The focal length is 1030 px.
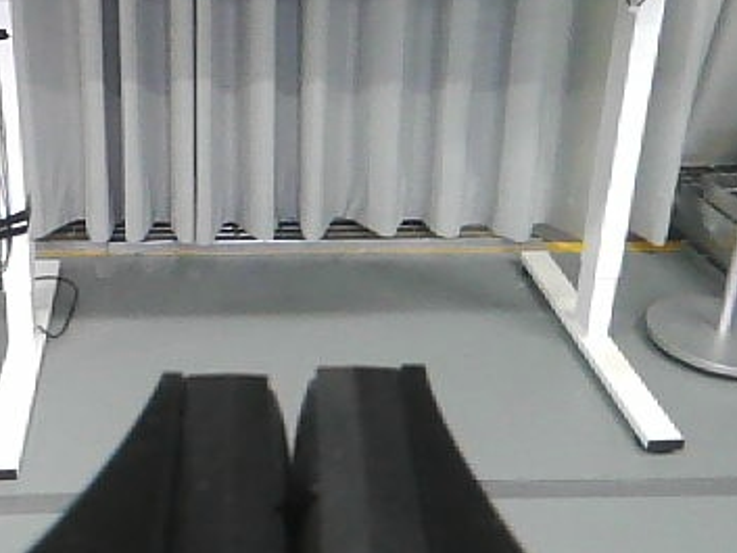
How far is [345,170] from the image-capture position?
2267mm

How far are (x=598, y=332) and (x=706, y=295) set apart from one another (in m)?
0.327

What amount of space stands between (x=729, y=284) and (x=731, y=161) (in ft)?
2.169

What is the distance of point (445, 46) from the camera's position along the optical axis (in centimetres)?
215.2

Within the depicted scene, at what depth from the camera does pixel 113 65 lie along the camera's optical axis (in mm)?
2032

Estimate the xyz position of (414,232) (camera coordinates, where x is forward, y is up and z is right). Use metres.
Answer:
(2.351, 0.100, 0.104)

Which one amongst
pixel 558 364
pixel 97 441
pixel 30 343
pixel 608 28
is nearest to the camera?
pixel 97 441

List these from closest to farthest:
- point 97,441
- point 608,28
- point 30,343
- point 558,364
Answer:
point 97,441 → point 30,343 → point 558,364 → point 608,28

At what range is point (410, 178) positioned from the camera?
7.579 ft

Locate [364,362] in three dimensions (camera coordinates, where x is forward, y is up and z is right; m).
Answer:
(1.918, -0.156, -0.009)

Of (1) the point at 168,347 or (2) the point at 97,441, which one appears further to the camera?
(1) the point at 168,347

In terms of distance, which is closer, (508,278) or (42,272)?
(42,272)

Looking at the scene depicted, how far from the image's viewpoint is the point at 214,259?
222.3 cm

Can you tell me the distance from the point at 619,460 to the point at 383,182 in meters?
0.809

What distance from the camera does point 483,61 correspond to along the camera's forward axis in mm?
2197

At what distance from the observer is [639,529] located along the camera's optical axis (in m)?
1.586

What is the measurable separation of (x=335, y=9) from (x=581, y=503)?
105.9 cm

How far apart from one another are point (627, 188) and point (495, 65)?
499 millimetres

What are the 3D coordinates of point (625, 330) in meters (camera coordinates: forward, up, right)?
(2.098, -0.103, 0.501)

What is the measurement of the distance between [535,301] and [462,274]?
0.172 m

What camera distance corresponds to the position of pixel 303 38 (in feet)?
6.800

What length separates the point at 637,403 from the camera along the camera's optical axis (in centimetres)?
182.5

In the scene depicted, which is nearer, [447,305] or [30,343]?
[30,343]
